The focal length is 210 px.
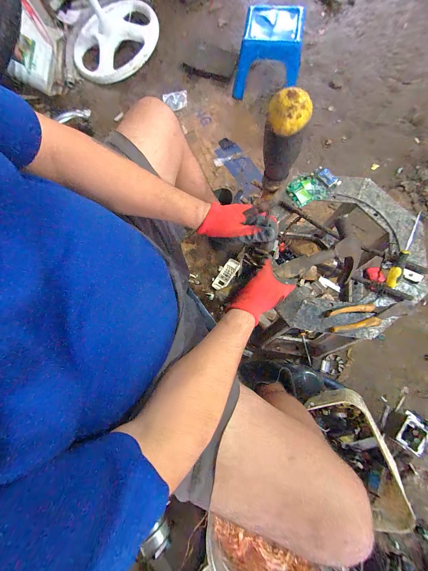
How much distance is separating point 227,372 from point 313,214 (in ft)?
1.391

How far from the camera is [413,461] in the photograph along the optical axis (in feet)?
2.120

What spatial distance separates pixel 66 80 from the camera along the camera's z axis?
3.641ft

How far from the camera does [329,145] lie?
99.3 centimetres

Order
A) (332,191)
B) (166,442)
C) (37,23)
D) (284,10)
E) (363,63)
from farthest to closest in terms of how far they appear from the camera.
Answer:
(363,63), (37,23), (284,10), (332,191), (166,442)

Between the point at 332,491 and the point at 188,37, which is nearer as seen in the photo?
the point at 332,491

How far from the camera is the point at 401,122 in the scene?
1019 millimetres

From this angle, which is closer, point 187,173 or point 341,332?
point 341,332

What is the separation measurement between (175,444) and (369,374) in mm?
814

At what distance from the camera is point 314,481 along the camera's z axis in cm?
26.3

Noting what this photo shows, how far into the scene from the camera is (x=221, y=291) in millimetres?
432

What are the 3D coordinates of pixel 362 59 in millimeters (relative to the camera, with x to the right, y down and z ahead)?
(781, -1190, 1131)

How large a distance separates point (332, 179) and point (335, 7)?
139.8 cm

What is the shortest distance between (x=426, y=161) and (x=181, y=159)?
1.226 metres

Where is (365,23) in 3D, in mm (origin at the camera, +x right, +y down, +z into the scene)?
(792, -1368, 1122)

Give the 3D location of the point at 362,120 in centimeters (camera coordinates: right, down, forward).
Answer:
(72.2, -80.1, 104.3)

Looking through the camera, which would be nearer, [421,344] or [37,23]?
[421,344]

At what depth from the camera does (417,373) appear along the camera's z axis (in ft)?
2.414

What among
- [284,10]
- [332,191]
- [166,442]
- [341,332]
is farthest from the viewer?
[284,10]

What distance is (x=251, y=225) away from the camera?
0.360 metres

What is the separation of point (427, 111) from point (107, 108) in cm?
167.1

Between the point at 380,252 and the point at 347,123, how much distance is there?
914 mm

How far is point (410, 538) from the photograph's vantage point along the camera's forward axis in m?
0.604
